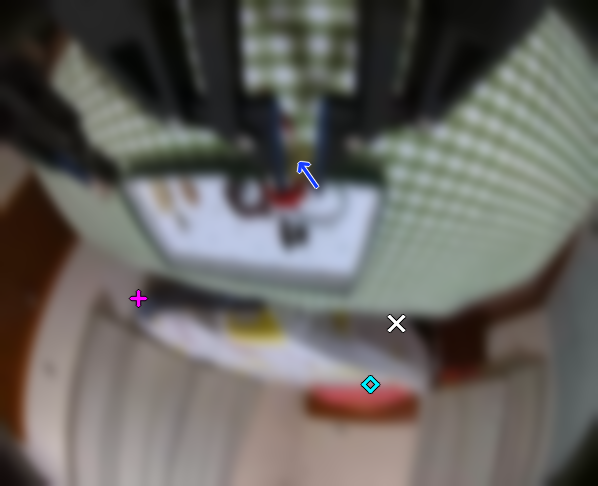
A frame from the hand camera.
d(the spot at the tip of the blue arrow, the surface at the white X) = 118.3 cm.
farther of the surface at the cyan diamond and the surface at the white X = The surface at the cyan diamond.
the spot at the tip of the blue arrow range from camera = 11.7 cm.
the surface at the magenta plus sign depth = 136.8 cm.
